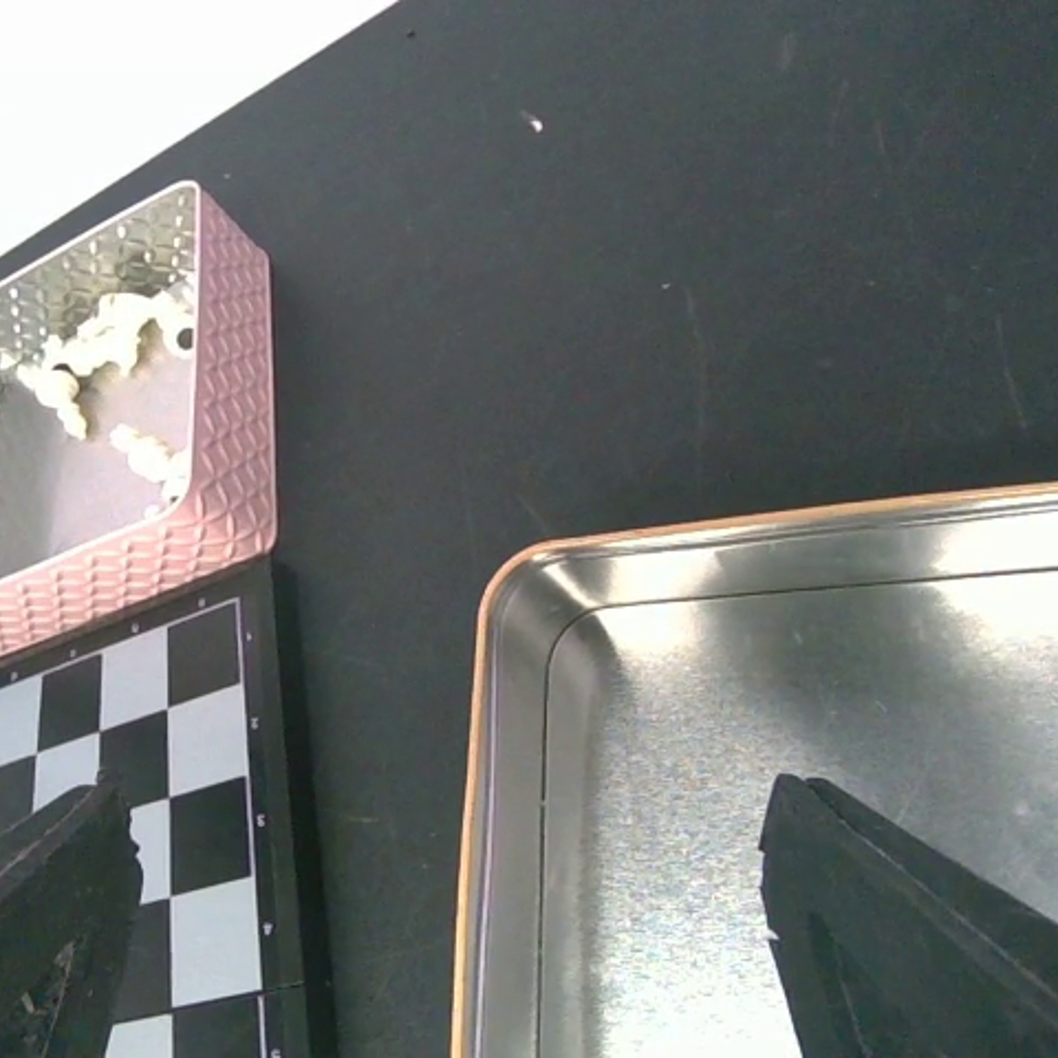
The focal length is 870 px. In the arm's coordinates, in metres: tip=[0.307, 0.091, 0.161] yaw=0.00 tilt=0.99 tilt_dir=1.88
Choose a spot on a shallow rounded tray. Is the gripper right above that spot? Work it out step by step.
Shallow rounded tray: at (763, 664)
Where the gripper would land: (699, 909)
Offset right in the image ≈ 0.025 m
Offset up in the image ≈ 0.061 m
Image right, in the arm's axes = (cos(yaw), sin(yaw)) = (cos(0.00), sin(0.00)) = (1.000, 0.000)
Image up, in the arm's axes = (-sin(yaw), cos(yaw)) = (0.000, 1.000)
Move = offset right × image right + offset up × image up = 0.025 × (1.000, 0.000) + 0.061 × (0.000, 1.000) = (0.025, 0.061) m
Target = tip + move = (0.307, 0.091) + (0.025, 0.061) = (0.332, 0.152) m
Distance to move = √(0.025² + 0.061²) = 0.066 m
Lined up (within 0.02 m)? 0.066 ≥ 0.02, so no
